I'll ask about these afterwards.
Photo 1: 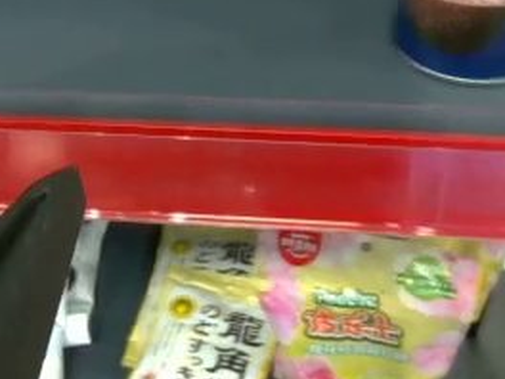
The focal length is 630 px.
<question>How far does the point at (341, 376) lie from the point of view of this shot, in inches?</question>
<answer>20.7 inches</answer>
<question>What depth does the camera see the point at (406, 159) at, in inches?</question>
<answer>9.0 inches</answer>
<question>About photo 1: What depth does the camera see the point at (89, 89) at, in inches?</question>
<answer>9.6 inches</answer>
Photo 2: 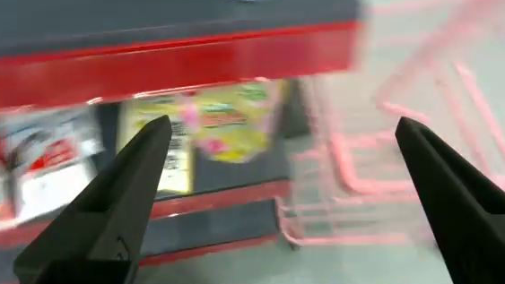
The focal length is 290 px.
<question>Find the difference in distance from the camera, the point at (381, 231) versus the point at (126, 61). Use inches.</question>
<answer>33.8 inches</answer>
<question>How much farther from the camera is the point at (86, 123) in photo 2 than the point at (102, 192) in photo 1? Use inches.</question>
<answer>14.2 inches</answer>
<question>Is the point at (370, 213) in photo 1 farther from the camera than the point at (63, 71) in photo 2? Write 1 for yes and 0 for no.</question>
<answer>1</answer>
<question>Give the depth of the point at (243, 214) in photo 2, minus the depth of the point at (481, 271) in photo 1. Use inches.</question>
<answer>20.0 inches</answer>
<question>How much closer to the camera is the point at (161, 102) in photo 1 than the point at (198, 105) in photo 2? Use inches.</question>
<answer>9.5 inches</answer>
